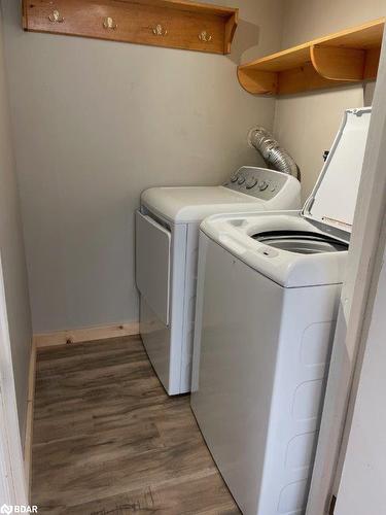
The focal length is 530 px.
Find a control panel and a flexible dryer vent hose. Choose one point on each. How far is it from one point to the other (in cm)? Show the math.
Control panel: pixel (257, 181), depth ≈ 288.4 cm
Flexible dryer vent hose: pixel (273, 151), depth ≈ 301.8 cm
Gap across the image ≈ 21.7 cm
Depth gap = 301.8 − 288.4 = 13.4 cm
Distance = √(gap across the image² + depth gap²) = √(21.7² + 13.4²) = 25.5 cm
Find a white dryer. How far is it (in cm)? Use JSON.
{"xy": [181, 258], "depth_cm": 248.8}
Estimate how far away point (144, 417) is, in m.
2.612
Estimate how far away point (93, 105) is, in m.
2.876
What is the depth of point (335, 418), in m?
1.866
